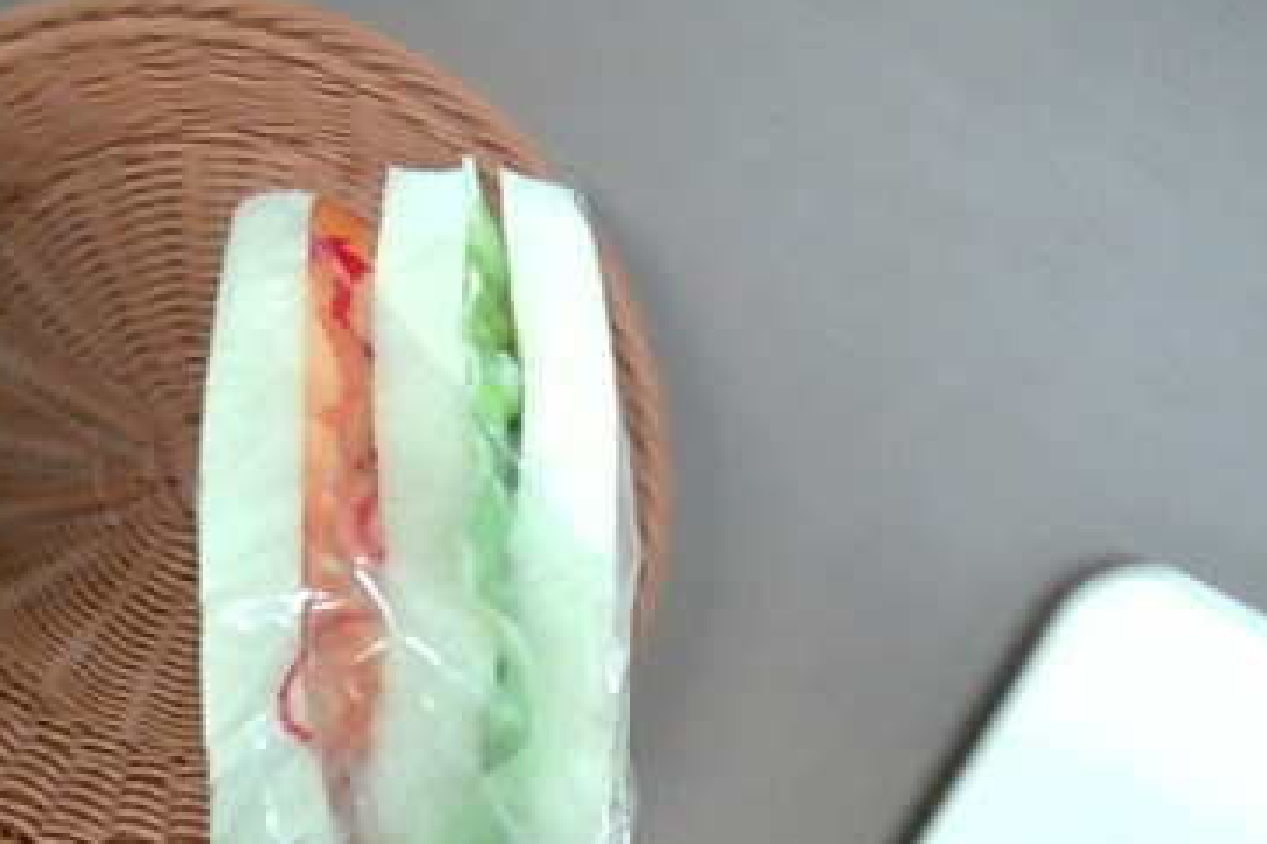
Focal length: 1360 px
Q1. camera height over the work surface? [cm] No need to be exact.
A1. It's 46 centimetres up.

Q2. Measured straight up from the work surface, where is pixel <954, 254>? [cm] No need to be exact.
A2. It's 0 centimetres up.

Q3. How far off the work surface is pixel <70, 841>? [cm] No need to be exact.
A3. It's 5 centimetres up.

